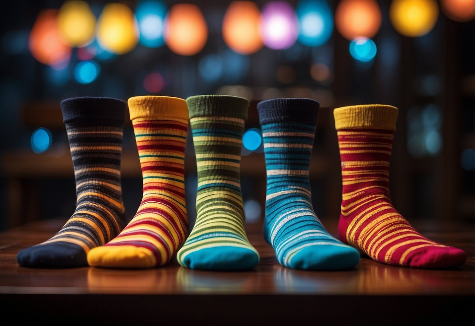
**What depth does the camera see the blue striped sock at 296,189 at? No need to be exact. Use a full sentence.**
The blue striped sock at 296,189 lies at roughly 103 centimeters from the camera.

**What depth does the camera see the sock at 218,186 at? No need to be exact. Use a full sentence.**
The sock at 218,186 lies at roughly 102 centimeters from the camera.

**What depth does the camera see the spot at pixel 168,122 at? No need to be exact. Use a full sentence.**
The spot at pixel 168,122 lies at roughly 101 centimeters from the camera.

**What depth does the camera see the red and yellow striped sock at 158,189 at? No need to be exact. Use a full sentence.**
The red and yellow striped sock at 158,189 lies at roughly 102 centimeters from the camera.

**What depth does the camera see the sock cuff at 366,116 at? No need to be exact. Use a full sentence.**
The sock cuff at 366,116 lies at roughly 101 centimeters from the camera.

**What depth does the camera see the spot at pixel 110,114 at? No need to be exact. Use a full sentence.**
The spot at pixel 110,114 lies at roughly 102 centimeters from the camera.

